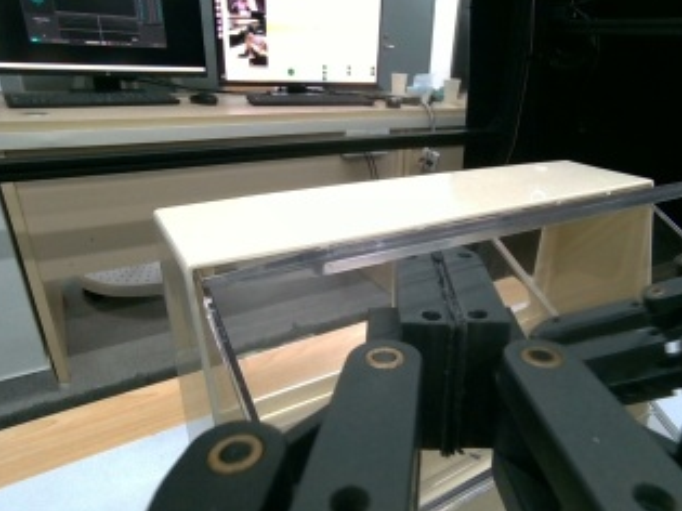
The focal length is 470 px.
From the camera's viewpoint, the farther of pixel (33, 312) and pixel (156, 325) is pixel (156, 325).
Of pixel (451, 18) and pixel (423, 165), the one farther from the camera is pixel (451, 18).
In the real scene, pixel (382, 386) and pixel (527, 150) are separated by 4.5 ft, point to point.
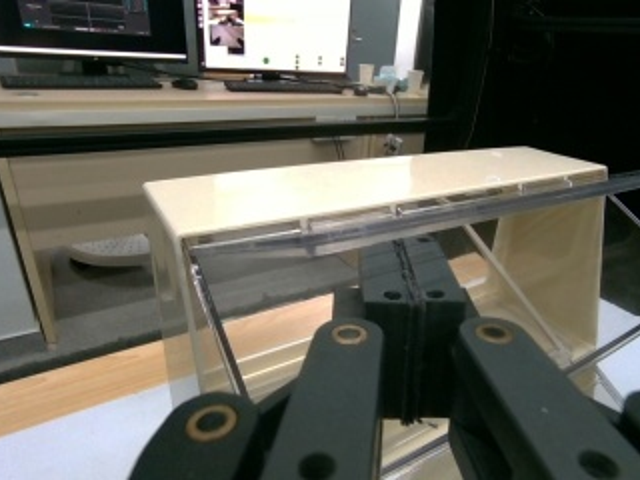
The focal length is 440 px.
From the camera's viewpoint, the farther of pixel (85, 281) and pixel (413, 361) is pixel (85, 281).
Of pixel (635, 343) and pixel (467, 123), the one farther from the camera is pixel (467, 123).
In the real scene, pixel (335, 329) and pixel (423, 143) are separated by 4.9 ft, point to point.
